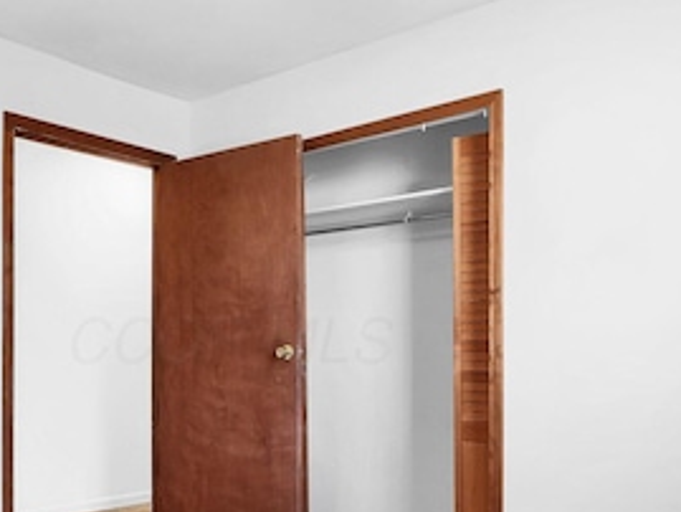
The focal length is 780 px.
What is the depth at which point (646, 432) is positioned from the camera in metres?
3.03

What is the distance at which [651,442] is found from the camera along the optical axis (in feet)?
9.88

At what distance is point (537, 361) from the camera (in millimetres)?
3304

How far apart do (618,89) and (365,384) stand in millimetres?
2093

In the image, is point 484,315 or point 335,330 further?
point 335,330

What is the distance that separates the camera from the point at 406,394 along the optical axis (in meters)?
4.39

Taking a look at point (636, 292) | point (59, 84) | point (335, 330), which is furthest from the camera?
point (335, 330)

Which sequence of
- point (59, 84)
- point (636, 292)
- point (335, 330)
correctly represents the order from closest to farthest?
point (636, 292)
point (59, 84)
point (335, 330)

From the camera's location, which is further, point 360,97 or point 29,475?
point 29,475

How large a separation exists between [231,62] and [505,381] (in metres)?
2.10

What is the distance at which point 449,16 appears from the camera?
3.71 metres

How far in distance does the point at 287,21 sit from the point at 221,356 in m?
1.65

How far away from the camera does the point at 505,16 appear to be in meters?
3.56

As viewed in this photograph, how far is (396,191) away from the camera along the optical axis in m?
4.66

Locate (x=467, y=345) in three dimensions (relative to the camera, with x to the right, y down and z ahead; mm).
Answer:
(541, 407, 3522)

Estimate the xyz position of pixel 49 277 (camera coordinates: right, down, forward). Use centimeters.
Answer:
(-200, 15, 512)

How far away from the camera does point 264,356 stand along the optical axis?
151 inches

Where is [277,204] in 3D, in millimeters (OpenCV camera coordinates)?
(-329, -248, 3917)

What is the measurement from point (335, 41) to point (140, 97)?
1191 millimetres

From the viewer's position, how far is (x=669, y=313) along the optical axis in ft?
9.99

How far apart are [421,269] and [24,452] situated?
277 centimetres

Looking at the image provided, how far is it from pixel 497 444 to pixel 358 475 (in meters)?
1.37

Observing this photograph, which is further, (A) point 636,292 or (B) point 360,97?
(B) point 360,97
